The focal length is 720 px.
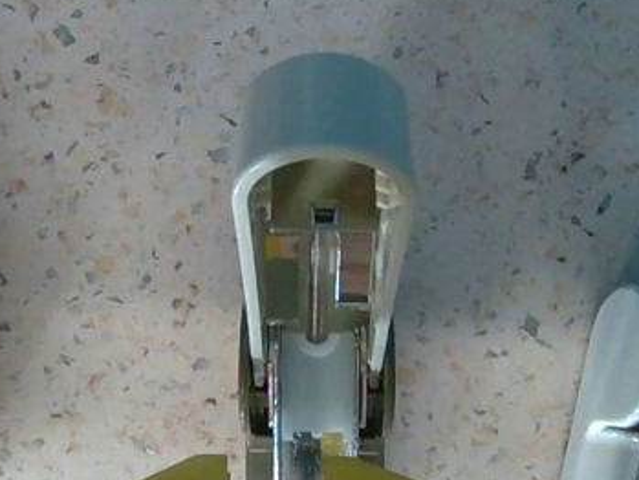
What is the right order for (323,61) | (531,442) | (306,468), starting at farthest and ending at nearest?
(531,442), (306,468), (323,61)

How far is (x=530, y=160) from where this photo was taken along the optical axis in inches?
5.74

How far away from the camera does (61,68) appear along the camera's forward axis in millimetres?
143

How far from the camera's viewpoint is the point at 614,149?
14.6 cm

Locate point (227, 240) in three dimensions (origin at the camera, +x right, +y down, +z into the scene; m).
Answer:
(-0.019, 0.000, 0.146)

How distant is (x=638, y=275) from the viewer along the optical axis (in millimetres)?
148

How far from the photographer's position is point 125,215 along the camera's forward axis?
0.477 feet

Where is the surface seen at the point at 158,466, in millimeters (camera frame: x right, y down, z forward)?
(-34, 48, 149)

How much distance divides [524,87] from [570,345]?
5.3 centimetres

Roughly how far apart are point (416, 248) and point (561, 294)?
0.030m

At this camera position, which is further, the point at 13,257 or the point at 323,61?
the point at 13,257

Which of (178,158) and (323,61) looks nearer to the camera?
(323,61)

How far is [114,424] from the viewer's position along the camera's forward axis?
0.149 m

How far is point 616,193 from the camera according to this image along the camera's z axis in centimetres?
14.7

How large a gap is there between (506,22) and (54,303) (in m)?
0.108

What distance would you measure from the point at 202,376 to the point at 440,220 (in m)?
0.058

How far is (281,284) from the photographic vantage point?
0.106m

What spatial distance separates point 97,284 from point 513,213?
8.6 centimetres

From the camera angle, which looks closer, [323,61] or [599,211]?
[323,61]

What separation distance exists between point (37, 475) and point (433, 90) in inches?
4.53

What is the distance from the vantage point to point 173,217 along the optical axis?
14.5cm

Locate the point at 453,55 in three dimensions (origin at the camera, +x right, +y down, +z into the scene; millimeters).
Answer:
(26, -37, 144)

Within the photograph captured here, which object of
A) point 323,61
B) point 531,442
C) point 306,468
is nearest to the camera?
point 323,61
